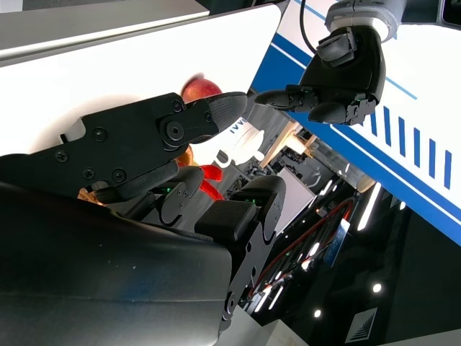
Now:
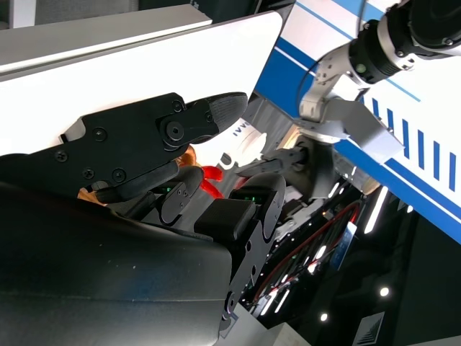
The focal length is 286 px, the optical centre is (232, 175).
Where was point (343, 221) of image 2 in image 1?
[337, 218]
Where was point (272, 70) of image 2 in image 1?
[269, 66]
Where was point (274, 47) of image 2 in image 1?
[271, 44]
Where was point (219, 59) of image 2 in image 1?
[216, 53]
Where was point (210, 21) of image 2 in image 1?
[208, 12]
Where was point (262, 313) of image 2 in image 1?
[256, 310]
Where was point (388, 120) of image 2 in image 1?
[384, 118]
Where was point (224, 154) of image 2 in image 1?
[220, 151]
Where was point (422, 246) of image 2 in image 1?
[414, 243]
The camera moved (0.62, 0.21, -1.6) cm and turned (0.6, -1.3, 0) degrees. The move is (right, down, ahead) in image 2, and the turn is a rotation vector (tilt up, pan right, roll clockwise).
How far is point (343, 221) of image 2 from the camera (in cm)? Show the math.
Same point in image 1: (337, 218)
Lens distortion: small
With the camera's turn undone = (337, 218) rotated by (-0.6, 1.3, 0) degrees = (345, 221)
Parallax in x = 345 - 343 = 2 px, too small to triangulate
Estimated depth ≈ 496.9 cm
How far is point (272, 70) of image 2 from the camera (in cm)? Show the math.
Same point in image 1: (269, 66)
Lens distortion: small
With the camera's turn undone = (269, 66) rotated by (-0.6, 1.3, 0) degrees = (275, 69)
Parallax in x = 275 - 272 = 3 px, too small to triangulate
Estimated depth ≈ 126.0 cm
